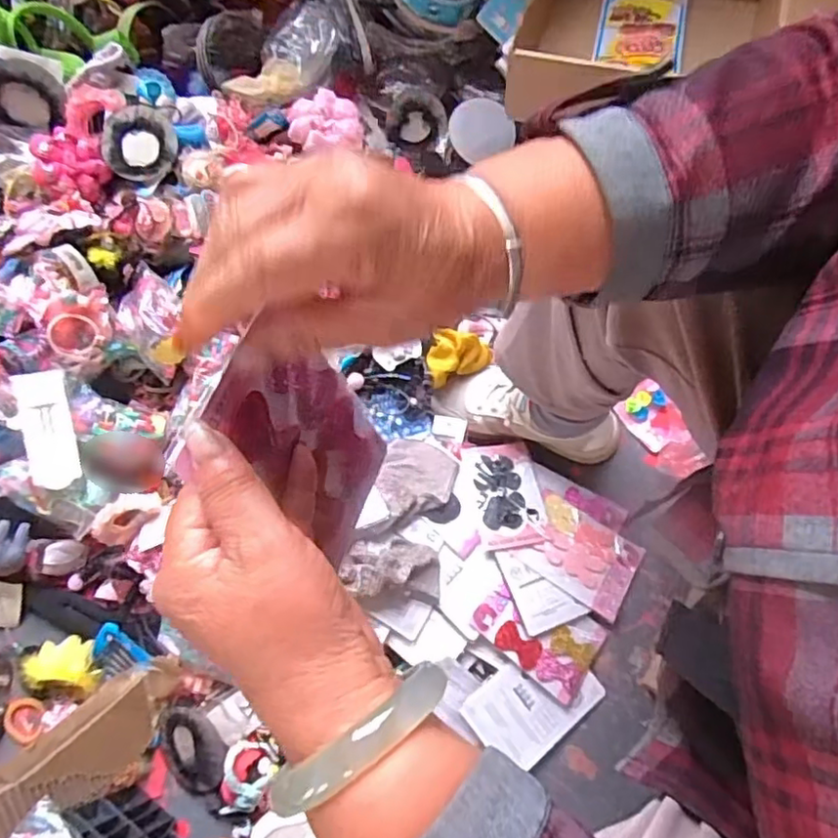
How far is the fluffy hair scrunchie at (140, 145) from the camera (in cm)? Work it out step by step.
Edge pixels: (139, 103), (139, 184)
True size ≈ 10.1 cm
Size in pixels = 184 - 103 = 81 px
Focal length ≈ 620 px
Depth = focal length × true size / size in pixels = 620 × 10.1 / 81 = 77.3 cm
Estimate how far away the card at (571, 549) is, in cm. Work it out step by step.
Edge pixels: (512, 551), (617, 616)
True size ≈ 14.3 cm
Size in pixels = √((617 - 512)² + (616 - 551)²) = 123 px
Depth = focal length × true size / size in pixels = 620 × 14.3 / 123 = 72.1 cm
